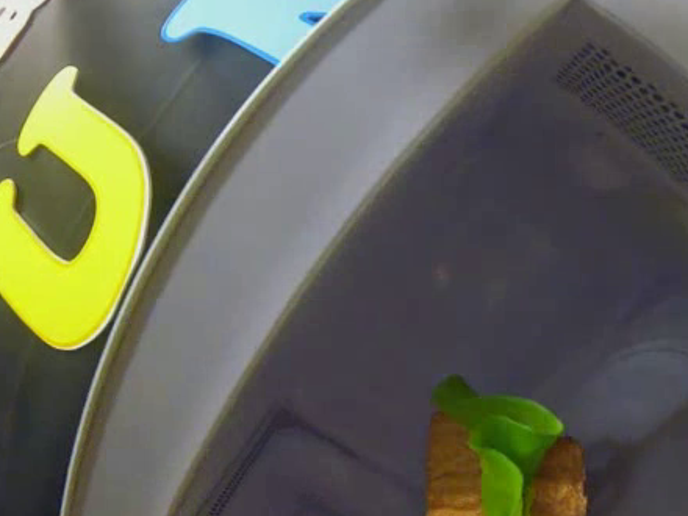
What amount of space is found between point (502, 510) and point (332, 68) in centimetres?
11.1

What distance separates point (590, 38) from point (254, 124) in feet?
0.246

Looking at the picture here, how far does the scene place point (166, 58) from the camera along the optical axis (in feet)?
1.630

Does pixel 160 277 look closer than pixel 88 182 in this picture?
Yes

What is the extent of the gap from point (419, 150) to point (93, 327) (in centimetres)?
54.9

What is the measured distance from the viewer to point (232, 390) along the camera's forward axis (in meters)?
0.111

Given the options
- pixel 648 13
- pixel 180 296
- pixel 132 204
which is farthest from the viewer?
pixel 132 204

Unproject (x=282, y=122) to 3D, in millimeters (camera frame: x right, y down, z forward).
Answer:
(-14, -31, 100)

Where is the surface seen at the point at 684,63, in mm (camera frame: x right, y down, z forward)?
(62, -50, 78)

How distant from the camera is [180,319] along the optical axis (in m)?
0.111

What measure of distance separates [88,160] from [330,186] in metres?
0.534

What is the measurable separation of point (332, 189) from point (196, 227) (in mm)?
31

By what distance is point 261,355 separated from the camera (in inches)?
4.30

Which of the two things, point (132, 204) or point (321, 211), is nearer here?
point (321, 211)

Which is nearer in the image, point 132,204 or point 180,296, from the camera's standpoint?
point 180,296

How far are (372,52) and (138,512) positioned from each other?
145mm

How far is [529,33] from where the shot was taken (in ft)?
0.286

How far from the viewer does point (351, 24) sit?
9.3cm

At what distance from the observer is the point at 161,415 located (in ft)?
0.379

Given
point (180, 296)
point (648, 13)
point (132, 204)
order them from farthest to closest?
point (132, 204)
point (180, 296)
point (648, 13)

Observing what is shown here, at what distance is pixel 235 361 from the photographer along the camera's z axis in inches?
4.32

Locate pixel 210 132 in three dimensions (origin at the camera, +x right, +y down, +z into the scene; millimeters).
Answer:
(-141, -148, 488)

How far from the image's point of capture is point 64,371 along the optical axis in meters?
0.562
